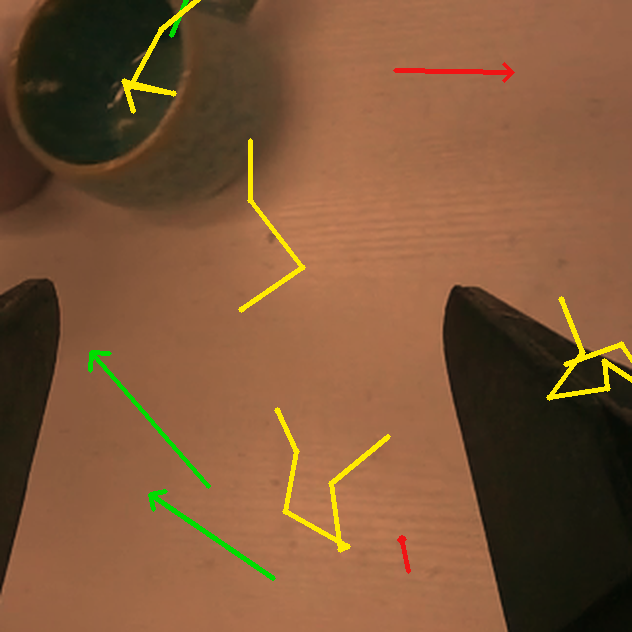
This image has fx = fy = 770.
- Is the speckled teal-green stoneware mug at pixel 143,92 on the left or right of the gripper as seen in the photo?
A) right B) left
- B
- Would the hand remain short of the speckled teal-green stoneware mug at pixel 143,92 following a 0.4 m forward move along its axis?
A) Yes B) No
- B
